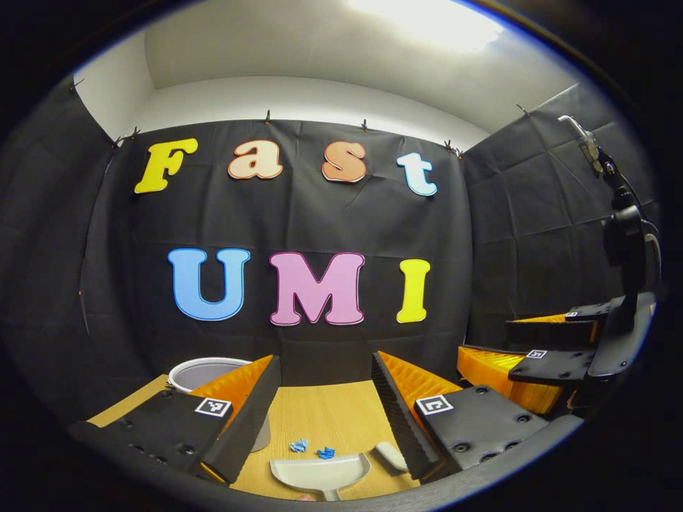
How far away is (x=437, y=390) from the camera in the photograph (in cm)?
8.2

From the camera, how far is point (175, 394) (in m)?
0.06

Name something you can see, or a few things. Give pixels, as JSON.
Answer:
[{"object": "worktop", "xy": [330, 412]}]

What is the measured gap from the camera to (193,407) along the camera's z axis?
0.171ft

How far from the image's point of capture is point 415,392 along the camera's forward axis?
3.24 inches

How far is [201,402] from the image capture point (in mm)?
57

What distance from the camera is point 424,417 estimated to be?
0.06m

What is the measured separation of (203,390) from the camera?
0.07 m

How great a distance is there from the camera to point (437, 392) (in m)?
0.08
